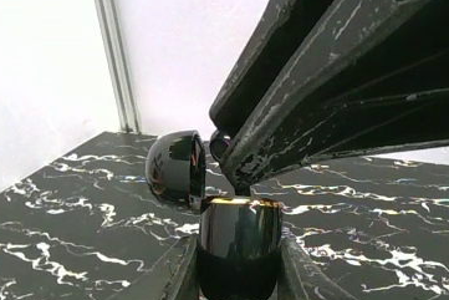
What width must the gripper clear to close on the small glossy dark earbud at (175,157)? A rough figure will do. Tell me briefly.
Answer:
About 16 millimetres across.
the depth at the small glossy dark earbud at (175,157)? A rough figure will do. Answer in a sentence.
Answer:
The small glossy dark earbud at (175,157) sits about 129 millimetres away.
